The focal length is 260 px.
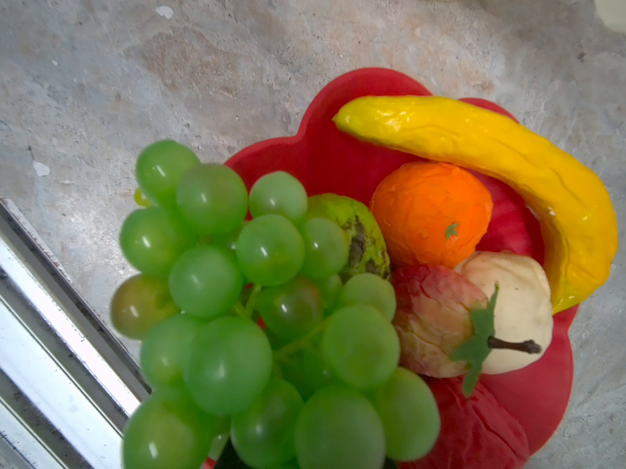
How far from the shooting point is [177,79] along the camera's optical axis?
6.52 inches

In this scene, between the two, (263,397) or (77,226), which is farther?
(77,226)

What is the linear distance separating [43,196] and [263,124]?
0.131 metres

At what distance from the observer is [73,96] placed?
15.0cm

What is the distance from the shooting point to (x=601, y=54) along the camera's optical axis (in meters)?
0.267

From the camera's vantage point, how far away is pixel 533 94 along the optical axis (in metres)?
0.243

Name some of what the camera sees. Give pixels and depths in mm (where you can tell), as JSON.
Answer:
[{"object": "green ball", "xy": [362, 240], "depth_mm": 122}, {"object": "grapes", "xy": [252, 308]}]

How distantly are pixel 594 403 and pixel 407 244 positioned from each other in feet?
0.940

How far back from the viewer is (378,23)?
0.204 m

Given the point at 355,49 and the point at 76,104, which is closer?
the point at 76,104

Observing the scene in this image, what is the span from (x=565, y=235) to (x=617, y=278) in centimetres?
20.3

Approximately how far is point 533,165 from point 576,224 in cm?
4.4

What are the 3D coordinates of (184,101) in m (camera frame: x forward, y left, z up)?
(0.166, 0.080, 0.077)

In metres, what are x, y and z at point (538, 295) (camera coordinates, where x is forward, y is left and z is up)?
(0.147, -0.125, -0.032)

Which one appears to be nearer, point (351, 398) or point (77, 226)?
point (351, 398)

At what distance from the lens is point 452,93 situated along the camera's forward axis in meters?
0.220

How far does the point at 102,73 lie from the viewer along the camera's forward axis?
15.5 centimetres

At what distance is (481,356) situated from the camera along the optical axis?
116mm
